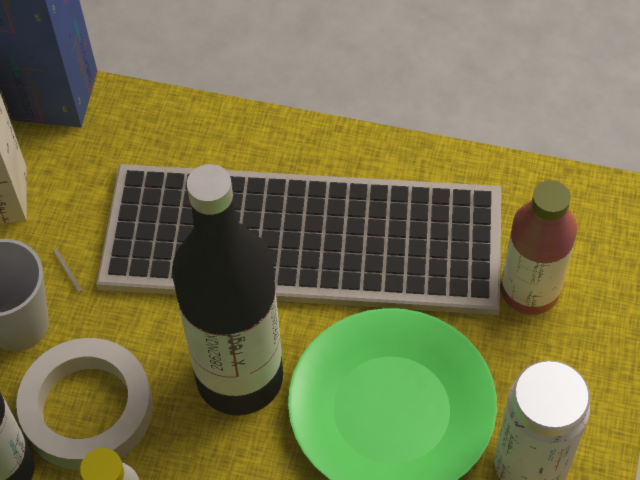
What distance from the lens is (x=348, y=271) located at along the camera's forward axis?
1.219 metres

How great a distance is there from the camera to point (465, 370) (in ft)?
3.826

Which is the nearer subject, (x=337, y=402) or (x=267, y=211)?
(x=337, y=402)

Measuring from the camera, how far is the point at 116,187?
127.0cm

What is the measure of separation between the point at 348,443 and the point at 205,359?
150 mm

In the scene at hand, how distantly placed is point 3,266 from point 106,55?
1.136 meters

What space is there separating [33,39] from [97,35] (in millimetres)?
1095

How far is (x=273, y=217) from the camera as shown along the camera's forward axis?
4.089 ft

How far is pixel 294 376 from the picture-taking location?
45.58 inches

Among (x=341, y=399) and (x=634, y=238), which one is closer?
(x=341, y=399)

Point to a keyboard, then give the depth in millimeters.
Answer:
(322, 237), 1238 millimeters

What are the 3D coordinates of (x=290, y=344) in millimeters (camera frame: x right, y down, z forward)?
(-26, 92, 1198)

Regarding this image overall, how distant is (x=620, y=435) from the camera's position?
1.148m

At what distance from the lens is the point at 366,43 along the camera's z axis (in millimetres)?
2271

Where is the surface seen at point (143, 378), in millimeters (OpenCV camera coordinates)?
(-149, 117, 1157)

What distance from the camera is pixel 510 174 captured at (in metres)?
1.286

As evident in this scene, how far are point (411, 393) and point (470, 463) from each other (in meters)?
0.086

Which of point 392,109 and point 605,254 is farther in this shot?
point 392,109
